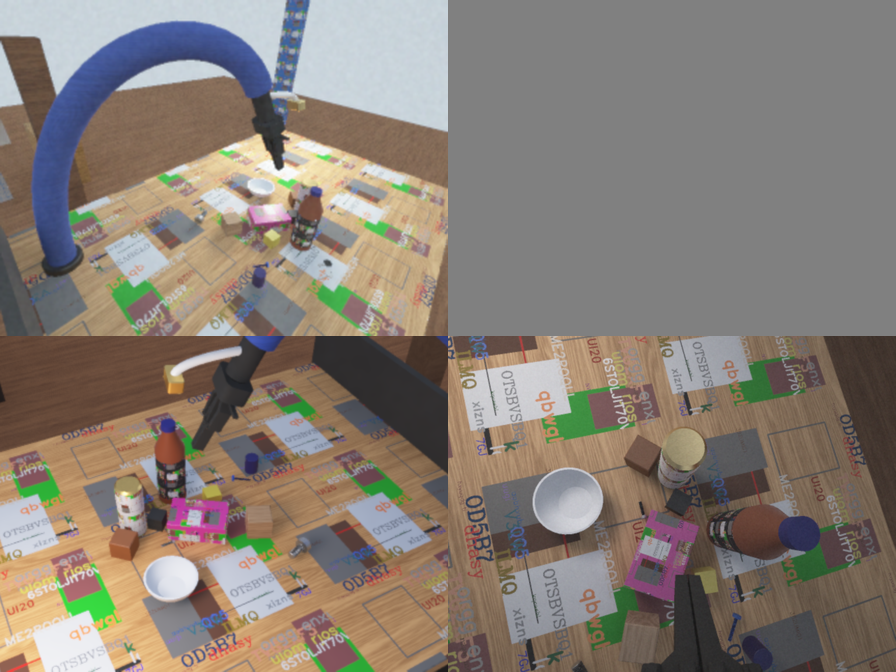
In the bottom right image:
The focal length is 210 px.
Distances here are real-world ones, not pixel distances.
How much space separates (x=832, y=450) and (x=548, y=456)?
0.524 m

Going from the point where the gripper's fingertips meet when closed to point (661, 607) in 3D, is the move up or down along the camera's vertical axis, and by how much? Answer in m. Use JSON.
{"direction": "down", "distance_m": 0.112}

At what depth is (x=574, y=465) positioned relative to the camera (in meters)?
0.360

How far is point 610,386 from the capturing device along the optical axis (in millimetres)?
381

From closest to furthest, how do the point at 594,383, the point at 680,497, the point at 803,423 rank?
the point at 680,497, the point at 594,383, the point at 803,423

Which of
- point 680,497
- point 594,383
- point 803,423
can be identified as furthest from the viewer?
point 803,423

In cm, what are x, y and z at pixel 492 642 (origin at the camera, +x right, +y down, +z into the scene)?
(-26.9, 20.8, 32.0)

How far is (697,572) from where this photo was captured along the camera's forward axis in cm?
33.2

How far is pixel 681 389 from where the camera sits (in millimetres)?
395

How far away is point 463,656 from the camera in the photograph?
0.314 metres

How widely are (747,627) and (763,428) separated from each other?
0.360 metres

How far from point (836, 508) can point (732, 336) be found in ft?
1.271

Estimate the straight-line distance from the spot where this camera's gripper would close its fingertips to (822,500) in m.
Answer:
0.378

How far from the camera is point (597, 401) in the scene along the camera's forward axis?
0.376m

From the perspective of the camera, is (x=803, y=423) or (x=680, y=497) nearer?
(x=680, y=497)

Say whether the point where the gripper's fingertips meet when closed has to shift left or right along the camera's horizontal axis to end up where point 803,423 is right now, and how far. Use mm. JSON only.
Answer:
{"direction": "right", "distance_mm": 247}

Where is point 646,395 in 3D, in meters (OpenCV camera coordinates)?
(-0.046, -0.198, 0.387)

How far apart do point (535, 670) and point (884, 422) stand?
1945 mm

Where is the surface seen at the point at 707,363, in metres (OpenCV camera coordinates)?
(0.067, -0.268, 0.406)

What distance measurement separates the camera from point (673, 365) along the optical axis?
15.70 inches

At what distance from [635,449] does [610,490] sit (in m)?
0.086

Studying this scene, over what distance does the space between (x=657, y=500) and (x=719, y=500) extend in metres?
0.111

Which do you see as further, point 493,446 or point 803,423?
point 803,423

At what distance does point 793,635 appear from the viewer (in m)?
0.369

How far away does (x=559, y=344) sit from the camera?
0.380 metres

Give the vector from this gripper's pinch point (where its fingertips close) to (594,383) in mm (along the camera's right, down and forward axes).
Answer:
(-149, -273, 229)
